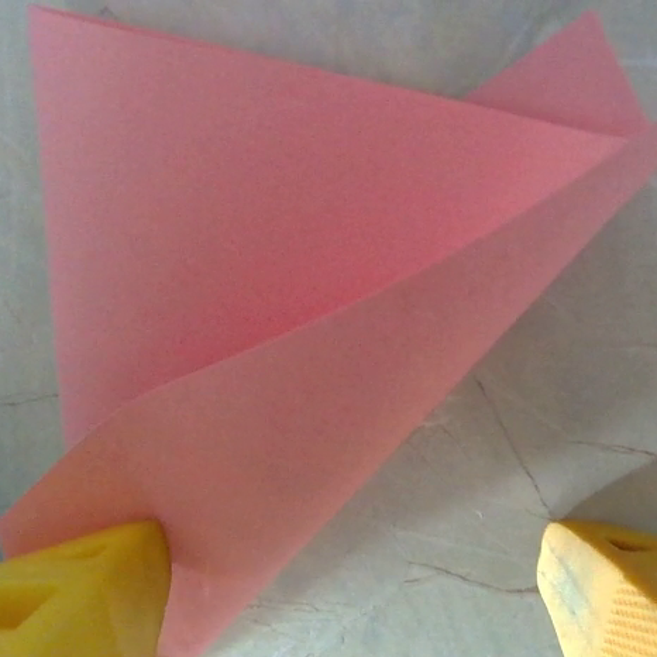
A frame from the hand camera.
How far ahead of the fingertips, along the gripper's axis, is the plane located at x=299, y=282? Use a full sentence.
The fingertips would draw level with the plane located at x=299, y=282 after a forward move of 0.006m.
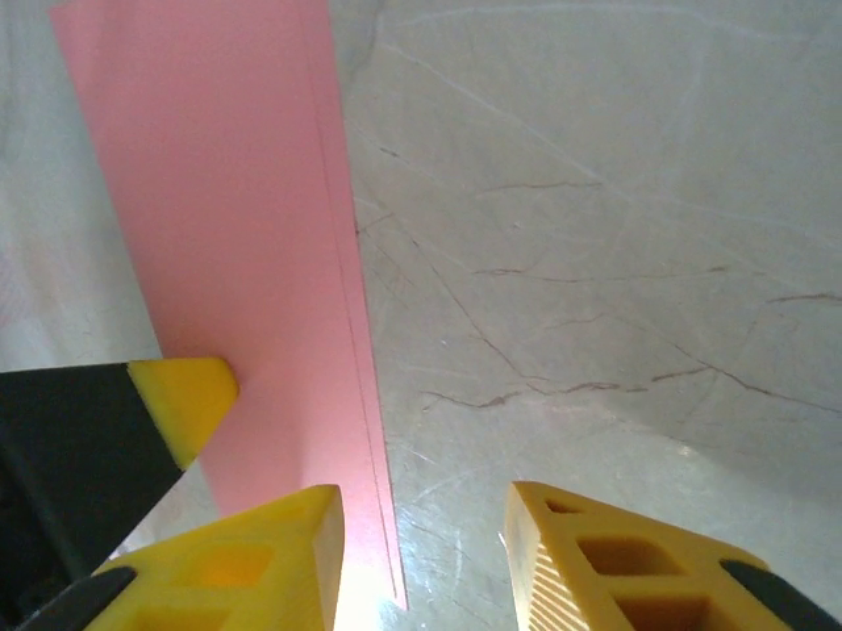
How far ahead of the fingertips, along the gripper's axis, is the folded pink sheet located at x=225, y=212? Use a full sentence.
The fingertips would draw level with the folded pink sheet located at x=225, y=212 after a forward move of 0.089m.
